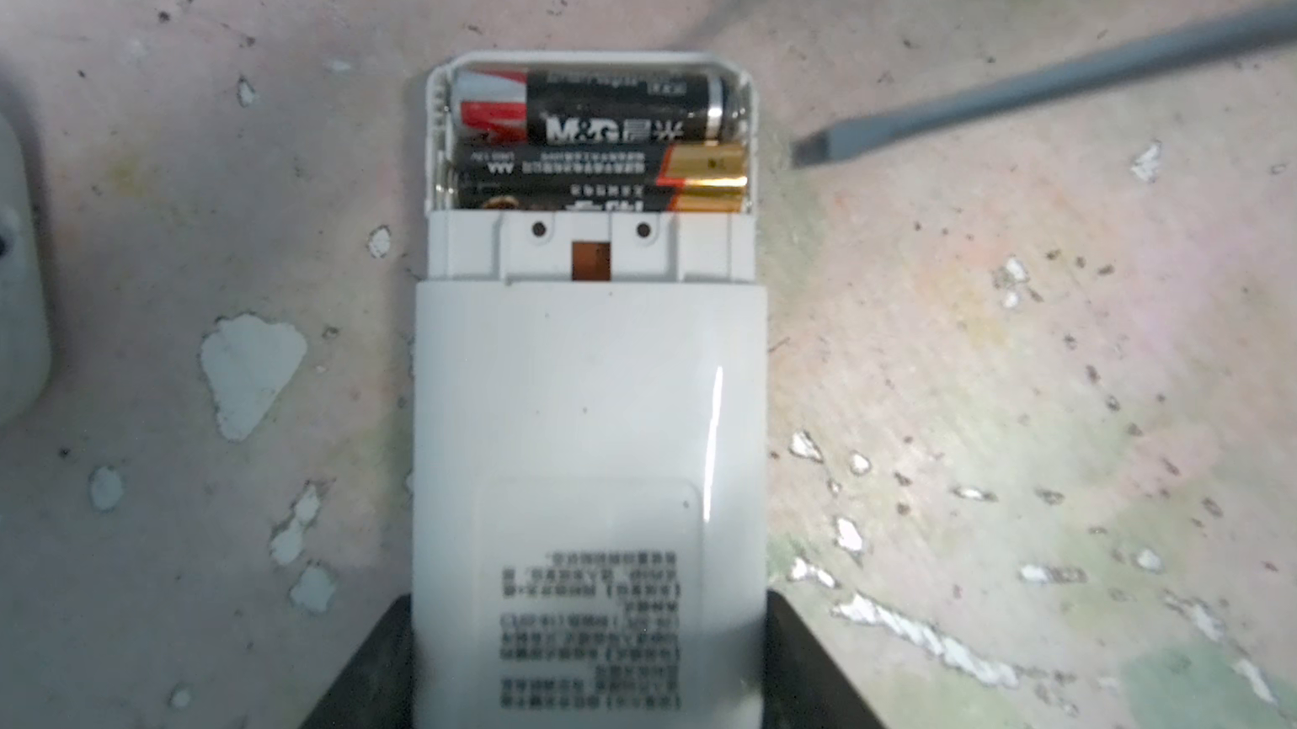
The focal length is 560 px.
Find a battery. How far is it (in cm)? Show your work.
Location: (541, 105)
Edge pixels: (451, 106), (732, 106)
Size in pixels = 732 - 451 = 281 px
Real size: about 4.4 cm
Distance = focal length * real size / size in pixels = 560 * 4.4 / 281 = 8.8 cm
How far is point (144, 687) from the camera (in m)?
0.098
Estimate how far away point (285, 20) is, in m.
0.102
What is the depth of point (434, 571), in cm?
8.0
